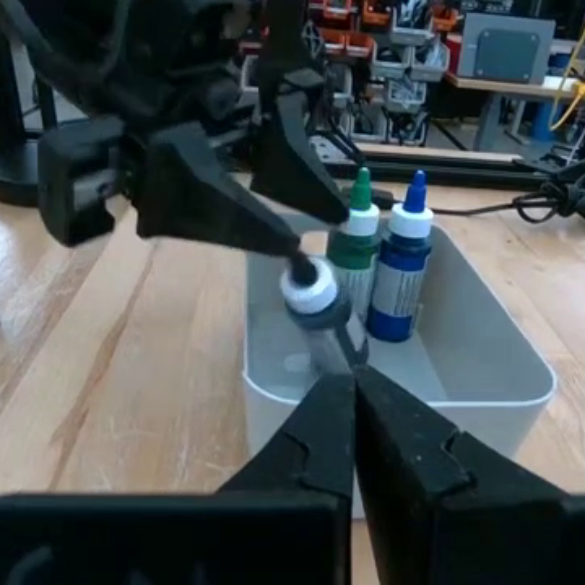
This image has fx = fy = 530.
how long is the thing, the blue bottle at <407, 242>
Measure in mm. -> Roughly 117mm at its longest.
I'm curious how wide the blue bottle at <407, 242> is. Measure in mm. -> Approximately 30mm.
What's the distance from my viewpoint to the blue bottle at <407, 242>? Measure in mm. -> I'd say 334mm.
